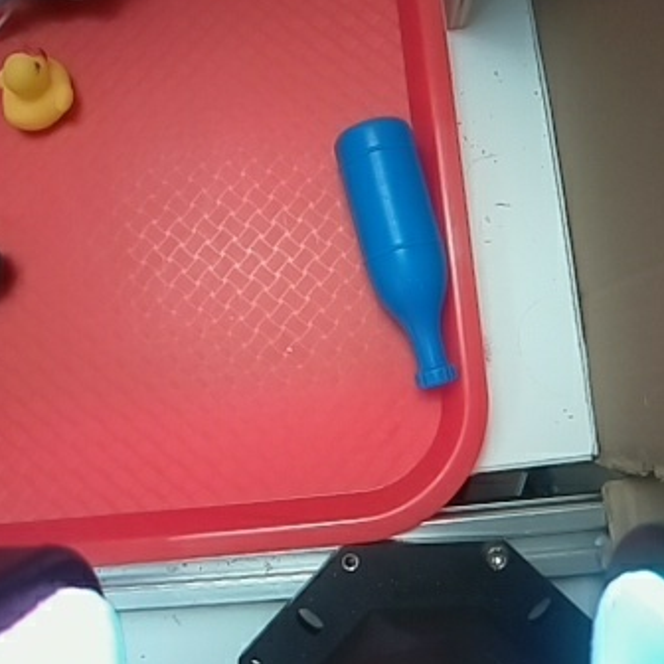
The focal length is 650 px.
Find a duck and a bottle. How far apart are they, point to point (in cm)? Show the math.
Duck: pixel (34, 91), depth ≈ 27.9 cm
Bottle: pixel (400, 242), depth ≈ 26.0 cm
Offset in the image plane ≈ 17.2 cm
Depth offset = 27.9 − 26.0 = 1.9 cm
Total distance = √(offset in the image plane² + depth offset²) = √(17.2² + 1.9²) = 17.3 cm
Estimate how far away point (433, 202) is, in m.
0.28
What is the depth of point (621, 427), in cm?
25.2
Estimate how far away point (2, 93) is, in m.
0.28
